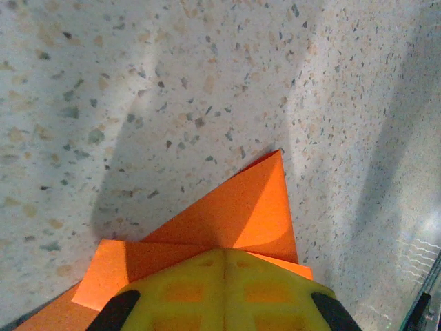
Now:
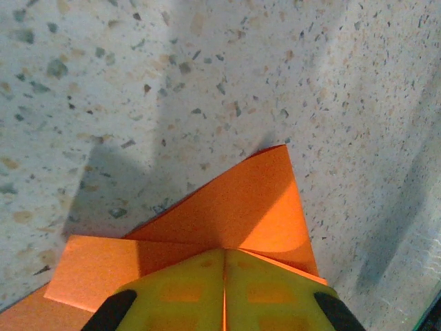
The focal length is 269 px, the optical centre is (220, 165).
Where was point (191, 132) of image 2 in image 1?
[205, 177]
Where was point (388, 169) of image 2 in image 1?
[368, 188]
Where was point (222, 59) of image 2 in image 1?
[230, 111]
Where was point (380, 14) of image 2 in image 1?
[355, 56]
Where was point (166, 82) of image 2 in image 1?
[184, 136]
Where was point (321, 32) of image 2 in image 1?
[308, 78]
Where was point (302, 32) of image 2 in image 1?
[293, 80]
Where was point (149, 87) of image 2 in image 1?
[171, 143]
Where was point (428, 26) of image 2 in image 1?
[393, 62]
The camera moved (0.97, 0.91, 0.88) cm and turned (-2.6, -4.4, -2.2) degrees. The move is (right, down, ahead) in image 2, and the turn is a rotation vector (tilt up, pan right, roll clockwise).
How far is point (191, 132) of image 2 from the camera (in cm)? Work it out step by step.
Same point in image 1: (205, 177)
Lens distortion: small
With the camera's turn undone = (205, 177) rotated by (2.6, 4.4, 2.2) degrees = (225, 165)
Shift in x = 225 - 191 = 34 px
Pixels from centre = 225 - 220 = 5 px
Depth = (focal length * move right - pixels from centre * move ahead) / shift = (269 * 0.97 - 5 * 0.88) / 34 = (260.93 - 4.4) / 34 = 256.53 / 34 = 7.5 cm
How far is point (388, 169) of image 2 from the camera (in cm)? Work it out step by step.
Same point in image 1: (368, 188)
Lens distortion: small
With the camera's turn undone = (368, 188) rotated by (2.6, 4.4, 2.2) degrees = (395, 183)
Shift in y = 183 - 169 = 14 px
Pixels from centre = 183 - 165 = 18 px
Depth = (focal length * move down - pixels from centre * move ahead) / shift = (269 * 0.91 - 18 * 0.88) / 14 = (244.79 - 15.84) / 14 = 228.95 / 14 = 16.4 cm
